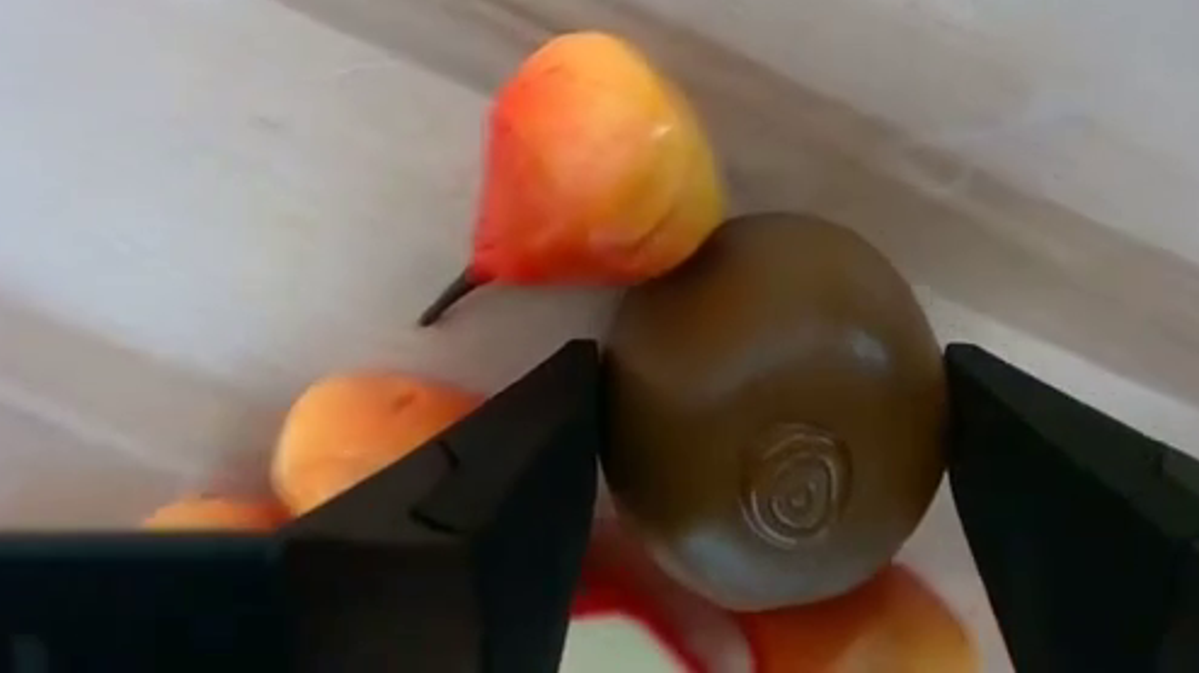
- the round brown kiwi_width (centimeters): 4.1
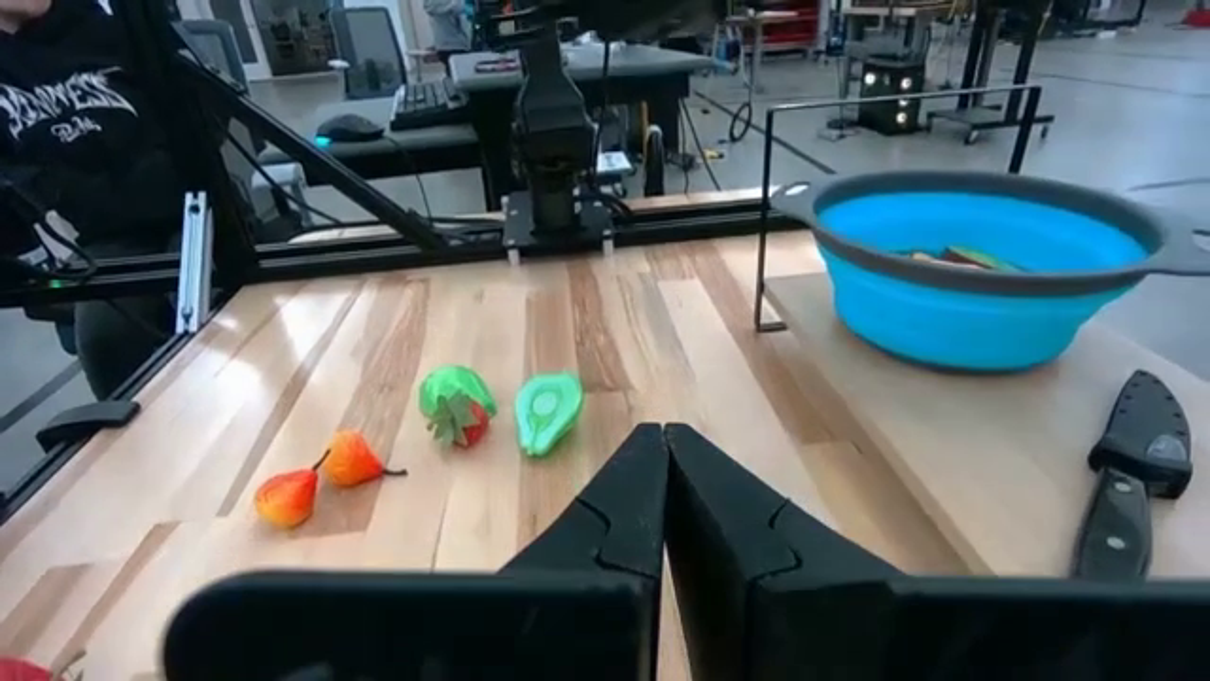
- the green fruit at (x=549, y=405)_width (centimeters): 4.4
